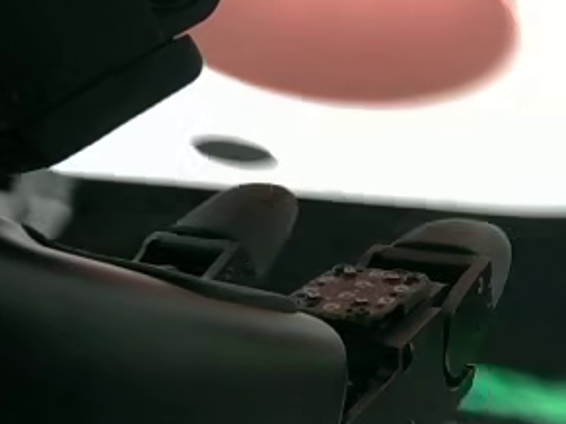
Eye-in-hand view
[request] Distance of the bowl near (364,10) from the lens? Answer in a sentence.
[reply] In camera coordinates, the bowl near (364,10) has a depth of 28.9 centimeters.
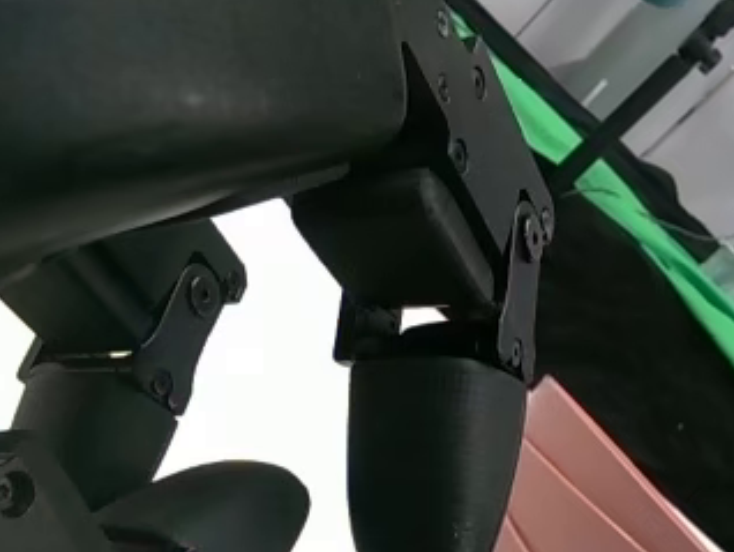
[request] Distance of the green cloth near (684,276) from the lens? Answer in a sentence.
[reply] In camera coordinates, the green cloth near (684,276) has a depth of 98.8 centimeters.
